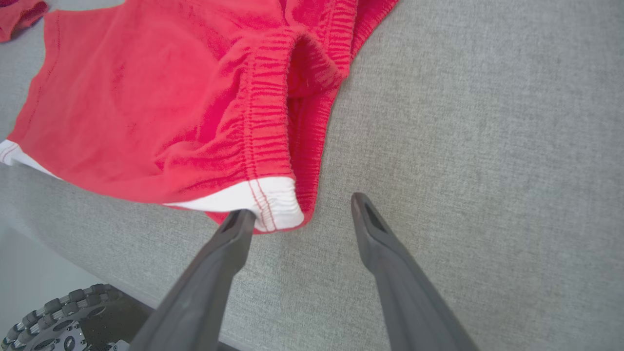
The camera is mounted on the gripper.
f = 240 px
| closer to viewer pixel [515, 299] vs pixel [499, 23] | pixel [515, 299] |
| pixel [136, 178] or pixel [54, 203] farther away | pixel [54, 203] |
| pixel [82, 308] depth (from camera) | 364 mm |
